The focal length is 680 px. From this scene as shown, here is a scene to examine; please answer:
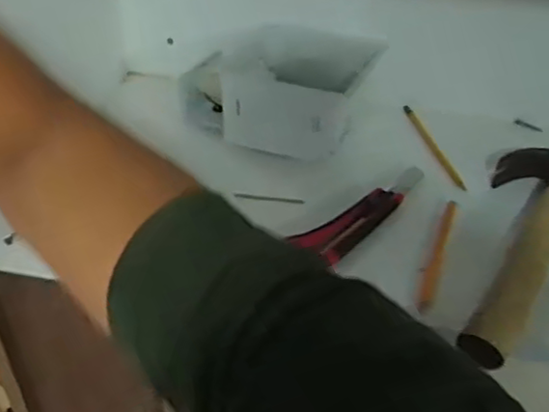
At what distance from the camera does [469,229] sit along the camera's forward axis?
2.055ft

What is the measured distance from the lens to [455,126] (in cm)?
78.4

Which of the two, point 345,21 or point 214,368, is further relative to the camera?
point 345,21

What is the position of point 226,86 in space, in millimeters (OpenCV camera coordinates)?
(-48, -119, 679)

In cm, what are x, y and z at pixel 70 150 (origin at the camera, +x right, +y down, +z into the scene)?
(-9.3, -2.6, 31.5)

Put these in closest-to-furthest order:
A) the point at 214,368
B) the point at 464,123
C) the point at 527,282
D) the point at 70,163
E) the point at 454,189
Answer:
the point at 214,368 → the point at 70,163 → the point at 527,282 → the point at 454,189 → the point at 464,123

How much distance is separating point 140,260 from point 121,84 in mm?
518

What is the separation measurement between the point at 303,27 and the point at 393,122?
0.139 metres

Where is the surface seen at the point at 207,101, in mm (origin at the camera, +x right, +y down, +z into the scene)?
(-77, -120, 787)

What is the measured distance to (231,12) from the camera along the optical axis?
760mm

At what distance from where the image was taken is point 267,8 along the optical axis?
0.732m

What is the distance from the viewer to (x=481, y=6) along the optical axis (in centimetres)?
78.7

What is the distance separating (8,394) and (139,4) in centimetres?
45.0

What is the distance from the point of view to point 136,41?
825 mm

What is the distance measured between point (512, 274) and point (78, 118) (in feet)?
1.239

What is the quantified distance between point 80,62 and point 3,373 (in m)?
0.324

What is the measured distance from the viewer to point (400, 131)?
0.731 m

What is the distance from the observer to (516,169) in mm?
672

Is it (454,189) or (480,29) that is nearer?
(454,189)

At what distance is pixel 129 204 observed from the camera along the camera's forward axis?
309 mm

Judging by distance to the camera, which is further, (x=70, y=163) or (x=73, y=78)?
(x=73, y=78)

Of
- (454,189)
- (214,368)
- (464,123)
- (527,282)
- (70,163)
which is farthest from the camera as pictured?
(464,123)

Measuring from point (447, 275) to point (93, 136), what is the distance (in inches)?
16.42
